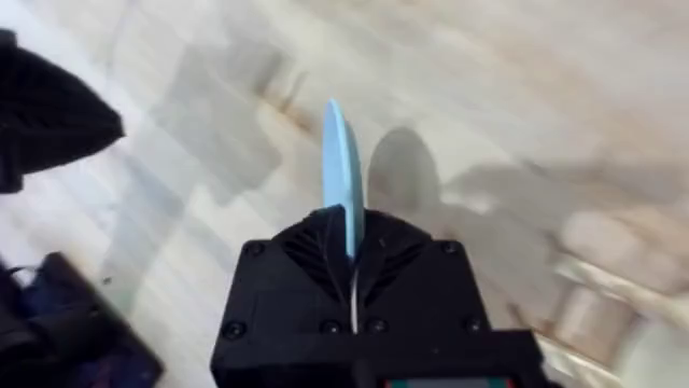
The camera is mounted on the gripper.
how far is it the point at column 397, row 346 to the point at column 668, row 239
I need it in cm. around 29.2 centimeters
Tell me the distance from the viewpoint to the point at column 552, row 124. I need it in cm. around 31.3 centimeters
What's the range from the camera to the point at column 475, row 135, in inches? around 13.0 inches
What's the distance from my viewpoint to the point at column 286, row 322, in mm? around 117 millimeters
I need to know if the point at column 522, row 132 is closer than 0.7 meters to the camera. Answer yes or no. yes
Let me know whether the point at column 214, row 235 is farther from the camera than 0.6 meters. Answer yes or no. no
